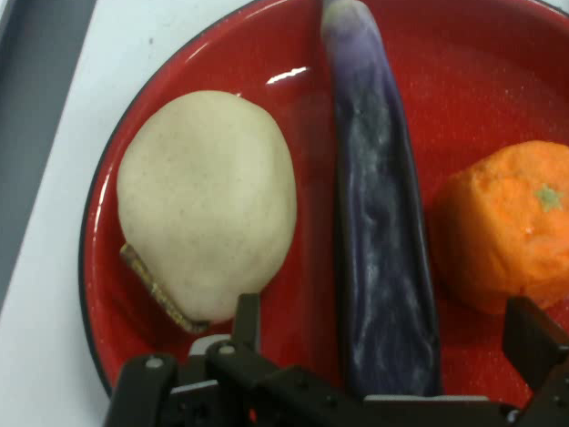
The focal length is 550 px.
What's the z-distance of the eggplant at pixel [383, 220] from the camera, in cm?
20 cm
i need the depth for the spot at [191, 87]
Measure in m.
0.26 m
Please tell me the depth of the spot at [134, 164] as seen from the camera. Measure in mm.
204 mm
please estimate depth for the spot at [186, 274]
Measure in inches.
8 in
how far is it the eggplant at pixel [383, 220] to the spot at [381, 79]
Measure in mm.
59 mm
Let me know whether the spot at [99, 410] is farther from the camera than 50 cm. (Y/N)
N
